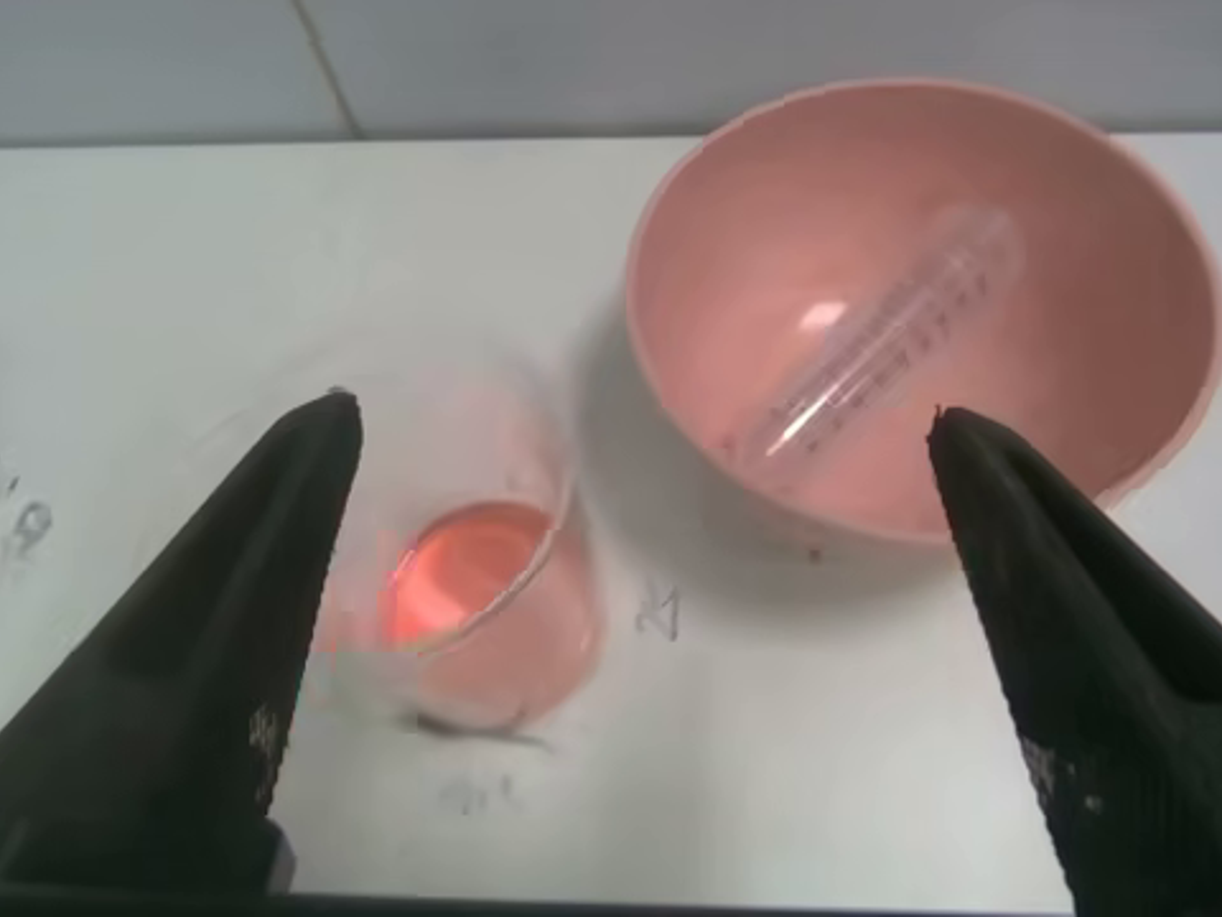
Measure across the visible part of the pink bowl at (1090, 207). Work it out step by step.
True size ≈ 13.9 cm
Edges: (926, 82), (926, 541)
Apparent size = 541 - 82 = 459 px
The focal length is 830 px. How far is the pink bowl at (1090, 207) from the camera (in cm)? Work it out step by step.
Depth = focal length × true size / apparent size = 830 × 13.9 / 459 = 25.1 cm
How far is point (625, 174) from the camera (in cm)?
34.5
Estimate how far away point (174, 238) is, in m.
0.36
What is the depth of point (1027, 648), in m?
0.10
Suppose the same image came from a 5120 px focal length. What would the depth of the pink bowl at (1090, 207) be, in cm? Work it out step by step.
Depth = focal length × true size / apparent size = 5120 × 13.9 / 459 = 155.1 cm
